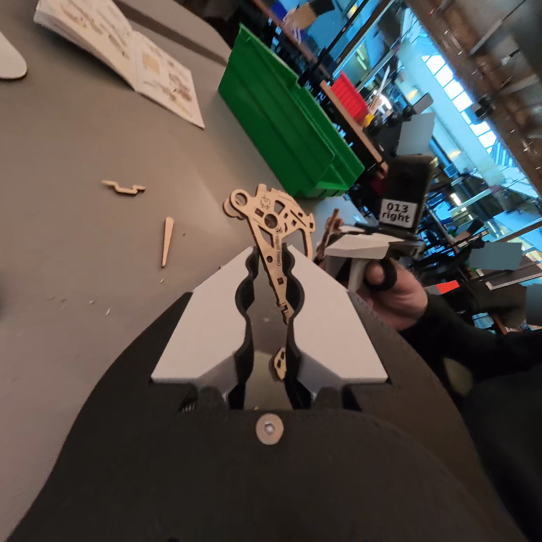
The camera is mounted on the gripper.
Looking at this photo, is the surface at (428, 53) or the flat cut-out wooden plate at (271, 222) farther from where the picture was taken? That's the surface at (428, 53).
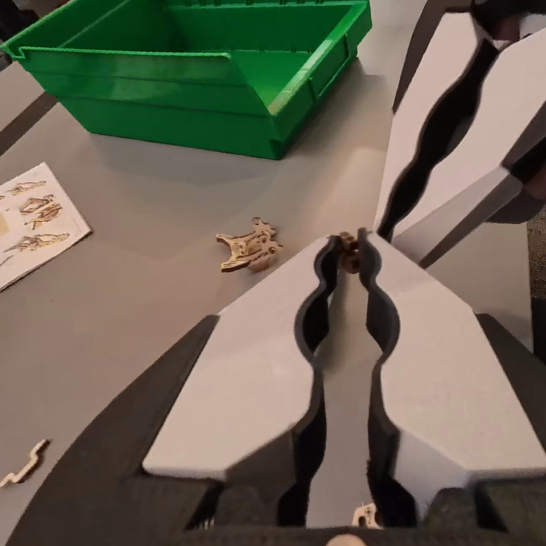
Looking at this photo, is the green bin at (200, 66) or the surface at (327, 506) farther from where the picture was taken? That's the green bin at (200, 66).
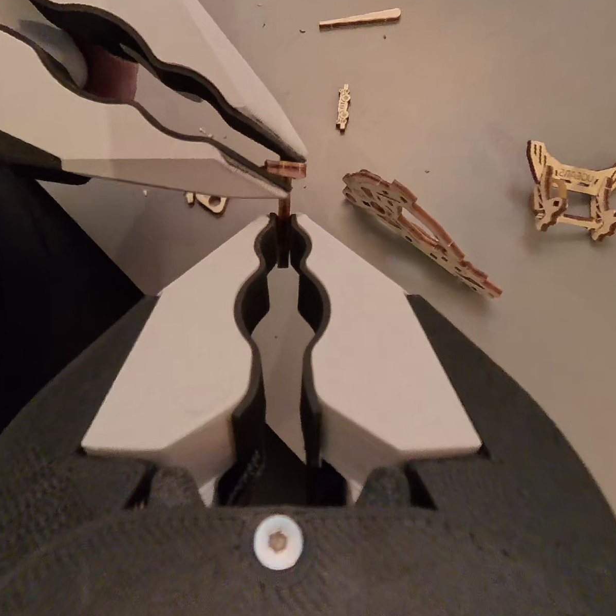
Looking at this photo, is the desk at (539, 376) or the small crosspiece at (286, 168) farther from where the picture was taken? That's the desk.
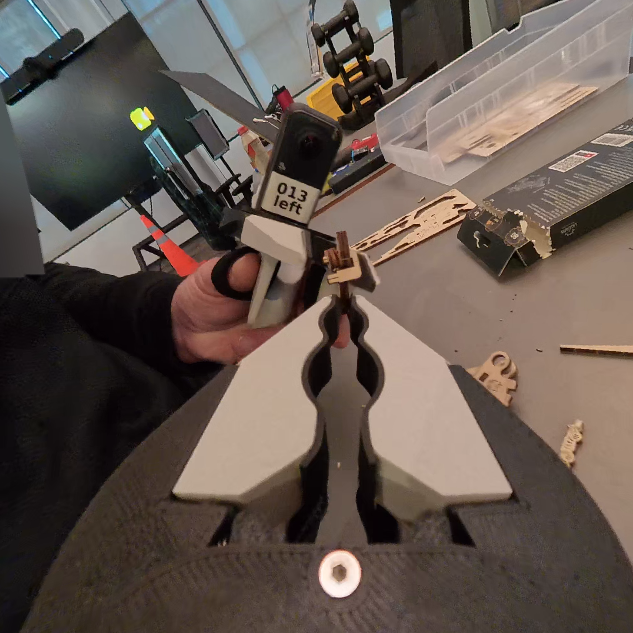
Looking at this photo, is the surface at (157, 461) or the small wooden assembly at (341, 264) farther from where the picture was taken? That's the small wooden assembly at (341, 264).
